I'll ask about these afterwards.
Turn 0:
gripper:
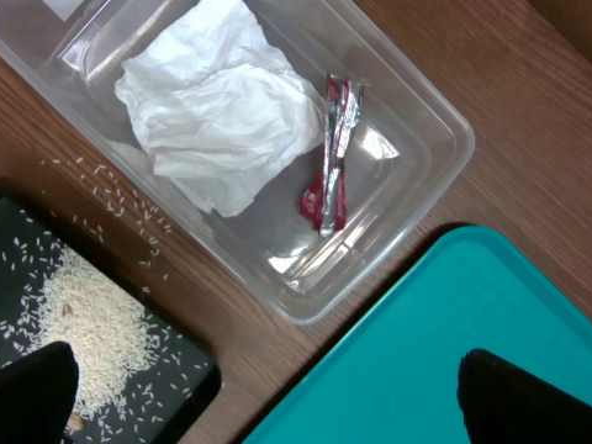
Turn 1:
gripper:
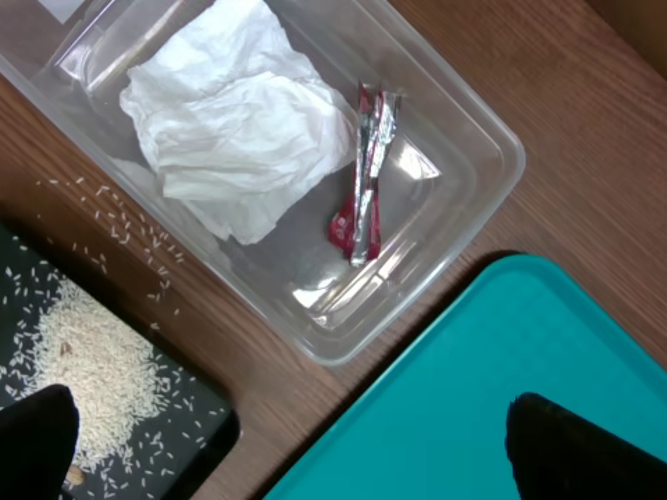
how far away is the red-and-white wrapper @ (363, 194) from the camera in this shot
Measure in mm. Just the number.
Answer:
319
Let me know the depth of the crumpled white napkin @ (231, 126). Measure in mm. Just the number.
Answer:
323
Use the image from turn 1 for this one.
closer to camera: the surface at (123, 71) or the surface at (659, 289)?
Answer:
surface at (123, 71)
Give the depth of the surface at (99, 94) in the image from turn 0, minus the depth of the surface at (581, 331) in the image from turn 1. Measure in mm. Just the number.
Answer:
-60
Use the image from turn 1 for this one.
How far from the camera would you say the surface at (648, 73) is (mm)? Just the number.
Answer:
408
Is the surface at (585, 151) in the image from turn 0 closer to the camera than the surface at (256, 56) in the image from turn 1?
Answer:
No.
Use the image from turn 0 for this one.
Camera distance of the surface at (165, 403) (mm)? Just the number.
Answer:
363
